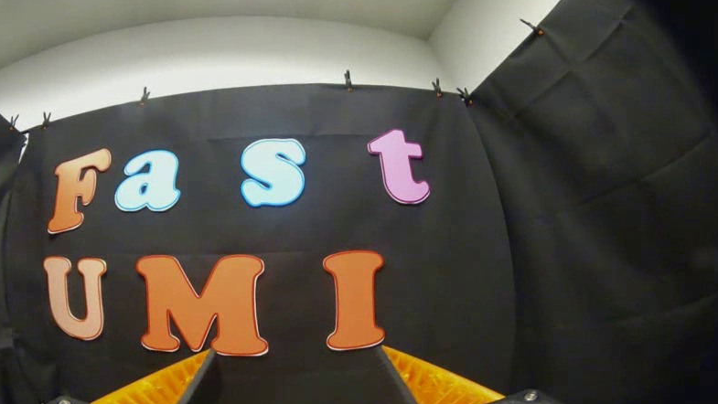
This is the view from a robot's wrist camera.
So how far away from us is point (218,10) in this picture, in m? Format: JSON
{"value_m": 1.762}

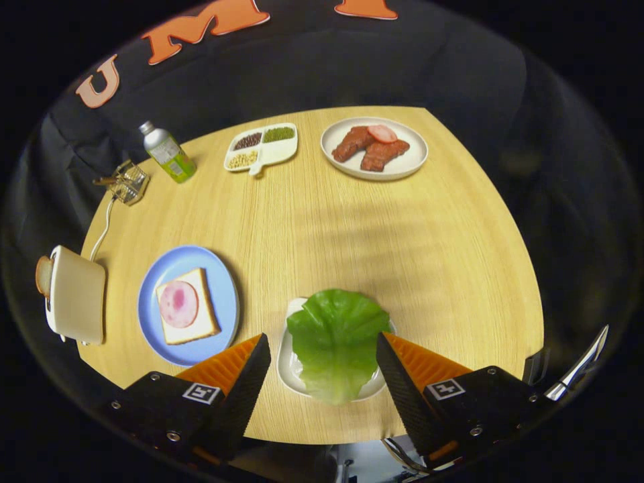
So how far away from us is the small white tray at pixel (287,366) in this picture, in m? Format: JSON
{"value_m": 0.231}

